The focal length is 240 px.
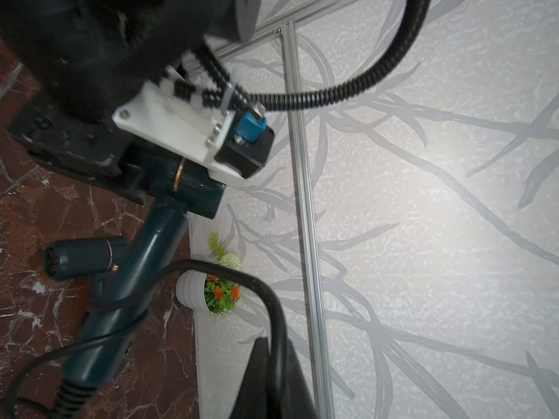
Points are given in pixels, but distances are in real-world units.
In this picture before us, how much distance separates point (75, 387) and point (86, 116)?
0.164m

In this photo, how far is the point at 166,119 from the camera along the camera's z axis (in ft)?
0.489

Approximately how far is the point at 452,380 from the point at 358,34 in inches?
30.75

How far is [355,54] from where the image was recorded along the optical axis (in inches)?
24.46

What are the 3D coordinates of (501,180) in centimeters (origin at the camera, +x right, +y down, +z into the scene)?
(45.3, -5.6, 50.1)

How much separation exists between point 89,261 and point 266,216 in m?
0.418

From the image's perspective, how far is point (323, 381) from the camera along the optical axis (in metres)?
0.568

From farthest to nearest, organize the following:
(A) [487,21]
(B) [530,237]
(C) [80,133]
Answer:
(A) [487,21] > (B) [530,237] > (C) [80,133]

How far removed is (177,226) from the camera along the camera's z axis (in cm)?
20.7

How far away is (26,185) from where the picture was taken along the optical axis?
1.251 feet

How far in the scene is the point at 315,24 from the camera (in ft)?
2.181

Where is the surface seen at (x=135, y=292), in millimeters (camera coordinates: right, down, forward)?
(-107, 57, 170)

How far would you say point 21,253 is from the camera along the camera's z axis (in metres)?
0.366

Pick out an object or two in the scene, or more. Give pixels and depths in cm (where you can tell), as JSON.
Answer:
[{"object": "dark hair dryer", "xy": [145, 261], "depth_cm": 18.3}, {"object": "black cord", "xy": [269, 294]}]

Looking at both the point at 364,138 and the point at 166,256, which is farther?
the point at 364,138

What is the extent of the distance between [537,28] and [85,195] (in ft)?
3.177

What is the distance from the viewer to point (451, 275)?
1.709 feet

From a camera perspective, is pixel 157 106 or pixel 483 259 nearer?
pixel 157 106
